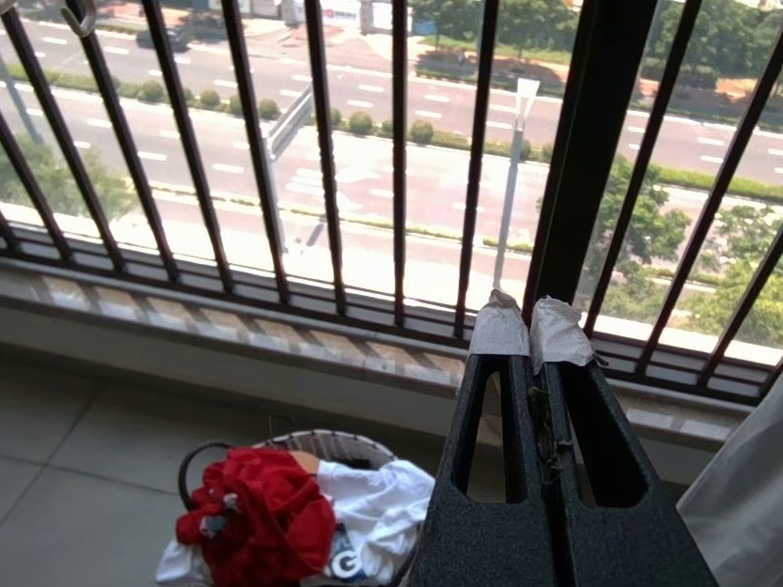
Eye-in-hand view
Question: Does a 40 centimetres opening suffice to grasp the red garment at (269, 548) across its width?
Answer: Yes.

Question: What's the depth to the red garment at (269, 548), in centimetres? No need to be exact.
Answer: 86

